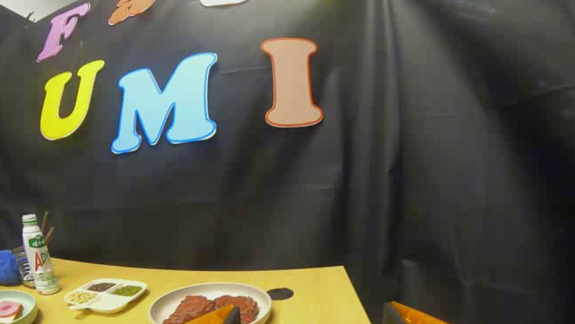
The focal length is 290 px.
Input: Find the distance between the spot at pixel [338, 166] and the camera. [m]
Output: 0.648
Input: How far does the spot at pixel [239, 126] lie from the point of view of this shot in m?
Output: 0.673
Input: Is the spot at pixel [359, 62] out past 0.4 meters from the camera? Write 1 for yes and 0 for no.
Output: 1
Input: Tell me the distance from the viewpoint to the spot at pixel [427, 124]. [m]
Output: 0.584
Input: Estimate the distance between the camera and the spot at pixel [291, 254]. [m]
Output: 0.620
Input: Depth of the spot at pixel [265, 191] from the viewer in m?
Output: 0.650
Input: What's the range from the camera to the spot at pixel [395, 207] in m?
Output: 0.615
